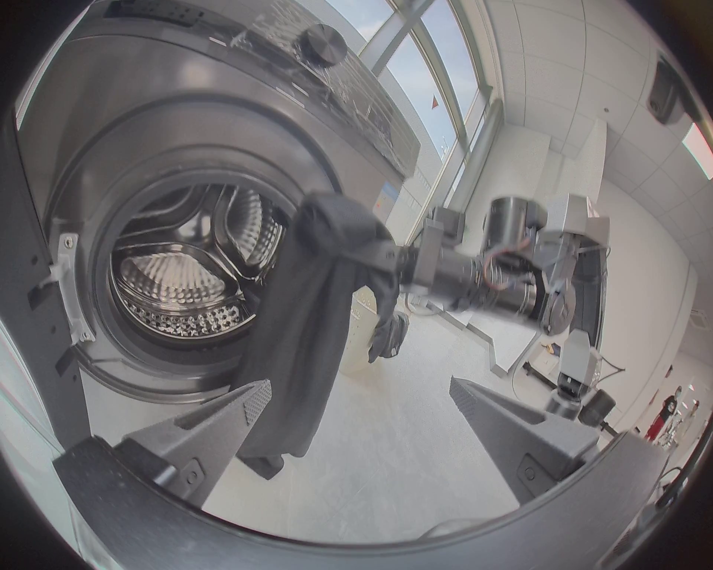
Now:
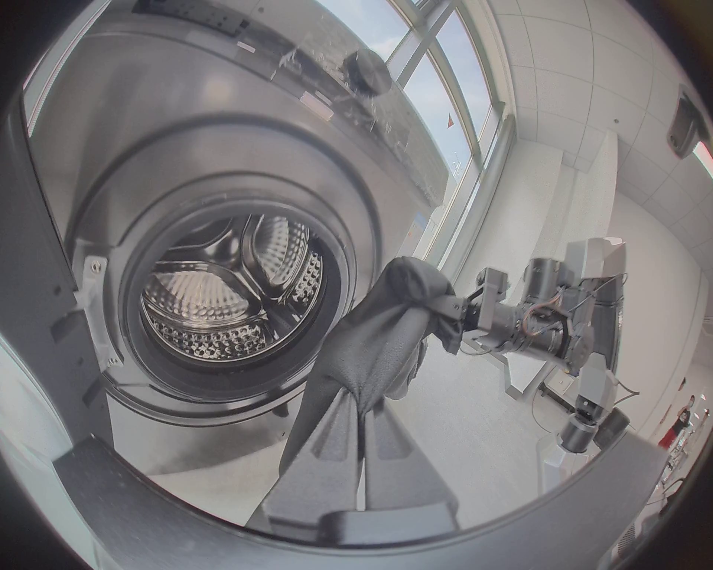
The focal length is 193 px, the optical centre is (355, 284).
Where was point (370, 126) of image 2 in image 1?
[325, 95]
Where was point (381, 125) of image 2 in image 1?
[337, 95]
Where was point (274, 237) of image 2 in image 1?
[249, 217]
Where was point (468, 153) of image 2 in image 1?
[453, 136]
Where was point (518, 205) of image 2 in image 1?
[504, 188]
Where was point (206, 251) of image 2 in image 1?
[179, 231]
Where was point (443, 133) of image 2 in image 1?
[428, 114]
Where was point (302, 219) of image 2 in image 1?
[259, 187]
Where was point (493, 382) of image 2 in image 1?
[479, 361]
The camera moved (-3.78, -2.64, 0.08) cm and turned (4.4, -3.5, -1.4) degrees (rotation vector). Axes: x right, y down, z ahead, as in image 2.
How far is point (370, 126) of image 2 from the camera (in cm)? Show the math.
Match in image 1: (325, 95)
Lens distortion: too large to triangulate
Depth by eye ~ 19.5 cm
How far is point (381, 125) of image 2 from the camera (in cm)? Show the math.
Match in image 1: (337, 95)
Lens distortion: too large to triangulate
Depth by eye ~ 20.2 cm
